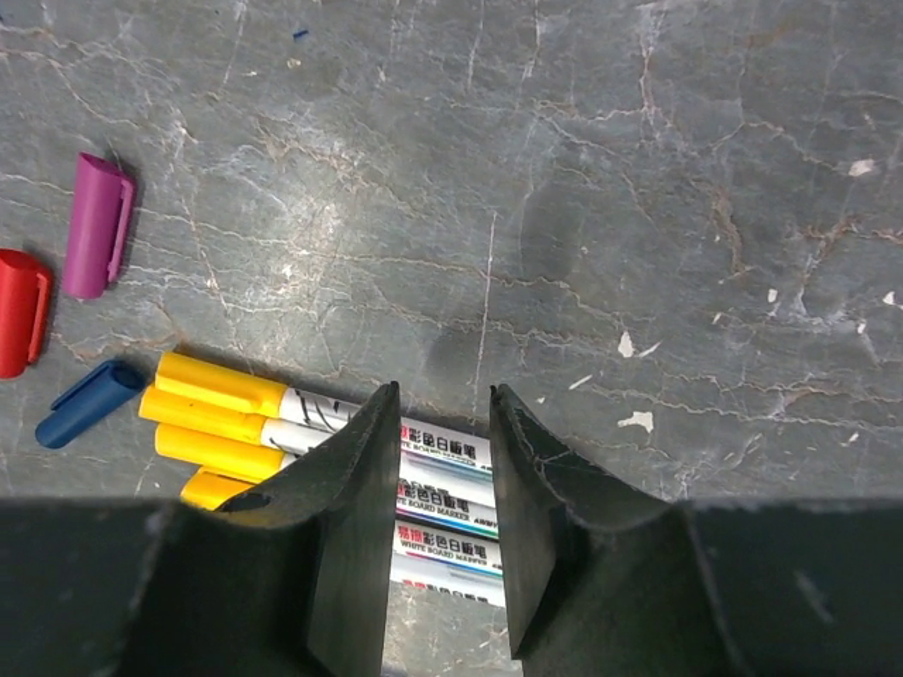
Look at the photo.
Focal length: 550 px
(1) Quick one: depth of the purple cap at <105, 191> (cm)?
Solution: 15.4 cm.
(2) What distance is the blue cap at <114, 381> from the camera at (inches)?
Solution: 6.7 in.
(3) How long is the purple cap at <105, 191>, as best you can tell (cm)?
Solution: 4.1 cm.
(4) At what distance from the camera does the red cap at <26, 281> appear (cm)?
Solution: 16.5 cm.
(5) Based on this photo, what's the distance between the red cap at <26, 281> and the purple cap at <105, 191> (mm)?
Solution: 41 mm.
